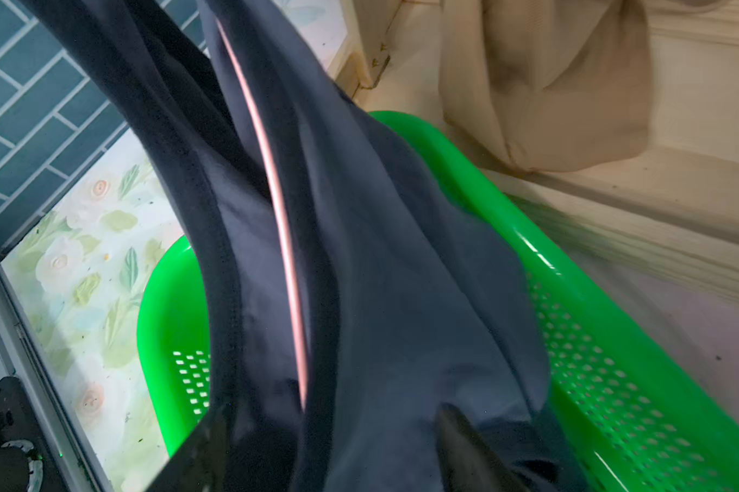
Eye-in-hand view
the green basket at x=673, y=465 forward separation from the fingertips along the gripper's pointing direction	6.0 centimeters.
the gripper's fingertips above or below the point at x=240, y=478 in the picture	Above.
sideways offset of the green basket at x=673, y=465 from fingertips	Right 19.1 centimeters.
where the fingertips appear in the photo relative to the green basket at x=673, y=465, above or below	Above.
